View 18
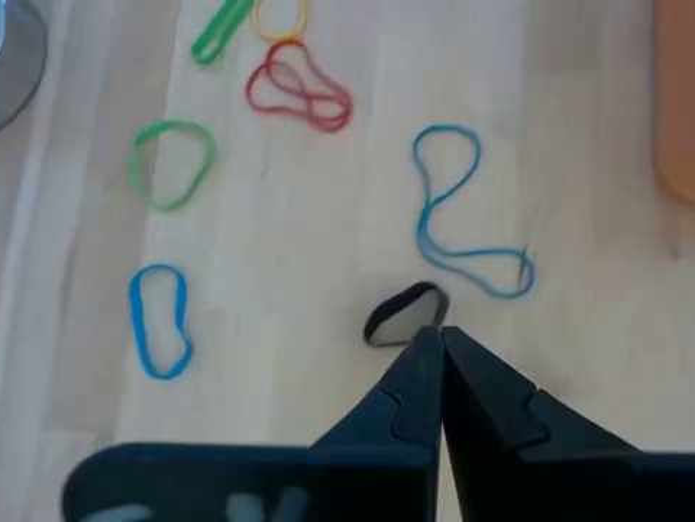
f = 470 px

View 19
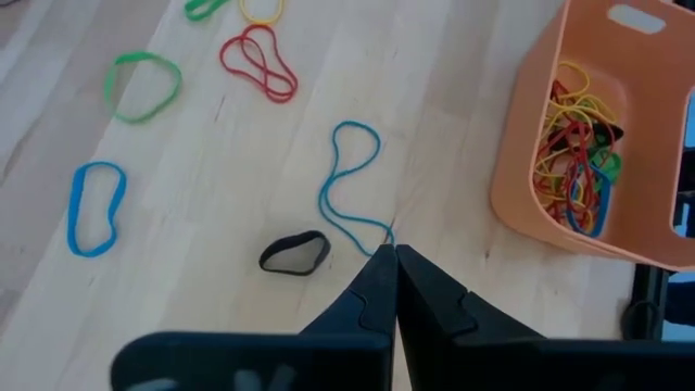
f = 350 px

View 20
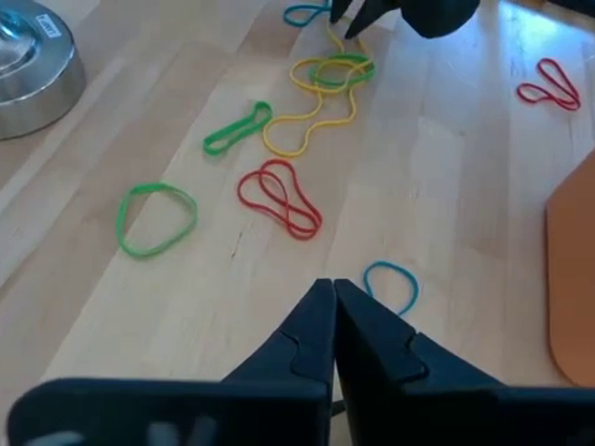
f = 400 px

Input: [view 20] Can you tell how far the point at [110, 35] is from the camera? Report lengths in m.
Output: 0.363 m.
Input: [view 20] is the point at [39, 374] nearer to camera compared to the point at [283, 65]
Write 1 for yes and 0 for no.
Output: 1
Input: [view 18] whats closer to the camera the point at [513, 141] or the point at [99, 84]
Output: The point at [513, 141].
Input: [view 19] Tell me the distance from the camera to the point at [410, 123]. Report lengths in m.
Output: 0.309 m.
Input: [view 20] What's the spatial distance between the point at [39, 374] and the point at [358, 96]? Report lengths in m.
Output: 0.340 m.
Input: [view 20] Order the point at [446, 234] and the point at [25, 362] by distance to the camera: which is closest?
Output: The point at [25, 362].
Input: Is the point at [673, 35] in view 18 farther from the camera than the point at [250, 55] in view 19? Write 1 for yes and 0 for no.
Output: 0
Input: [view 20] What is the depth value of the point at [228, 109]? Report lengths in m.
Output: 0.348 m.
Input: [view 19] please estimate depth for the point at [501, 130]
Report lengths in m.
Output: 0.321 m.
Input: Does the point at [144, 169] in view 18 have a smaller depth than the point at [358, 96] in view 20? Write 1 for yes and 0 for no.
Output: 1
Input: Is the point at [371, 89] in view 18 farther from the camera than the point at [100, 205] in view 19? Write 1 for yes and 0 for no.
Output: 1
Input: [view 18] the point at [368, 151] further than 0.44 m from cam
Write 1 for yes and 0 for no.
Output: 0
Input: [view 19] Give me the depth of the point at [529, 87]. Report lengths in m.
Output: 0.280 m.
